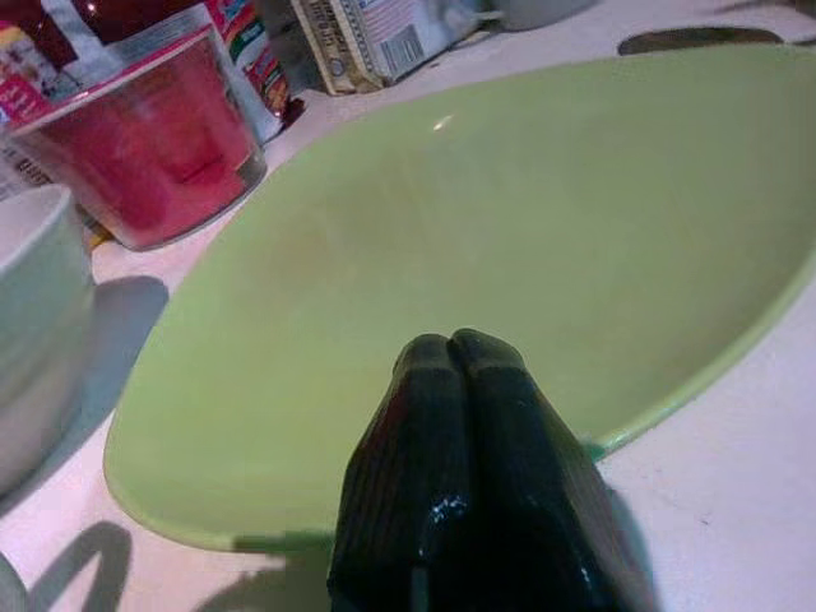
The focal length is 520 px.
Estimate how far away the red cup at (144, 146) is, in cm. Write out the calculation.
Actual size ≈ 8.4 cm
Edges: (109, 80), (189, 230)
Size in pixels = √((189 - 109)² + (230 - 80)²) = 170 px
Depth = focal length · actual size / size in pixels = 520 · 8.4 / 170 = 25.7 cm
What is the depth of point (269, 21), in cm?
38.3
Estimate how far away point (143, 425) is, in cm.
15.0
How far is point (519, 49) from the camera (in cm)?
32.5
